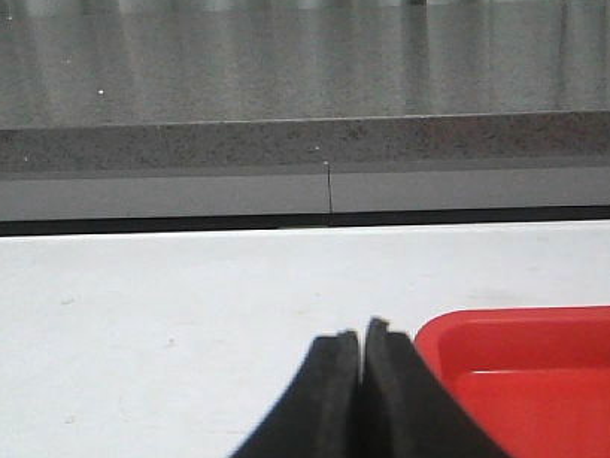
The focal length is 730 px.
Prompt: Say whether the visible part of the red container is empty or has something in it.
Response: The visible part of the red container is empty.

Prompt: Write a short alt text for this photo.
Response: A red container on a white surface, with a dark gripper in the foreground and a speckled grey counter behind.

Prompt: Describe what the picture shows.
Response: A blurry dark gripper points over a white tabletop with a red container at the lower right, and a speckled grey stone-like counter runs across the background.

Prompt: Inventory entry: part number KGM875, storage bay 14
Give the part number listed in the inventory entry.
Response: The part number is KGM875.

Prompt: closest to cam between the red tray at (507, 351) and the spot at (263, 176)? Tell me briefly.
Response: The red tray at (507, 351) is nearer.

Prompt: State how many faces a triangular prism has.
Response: A triangular prism has five faces.

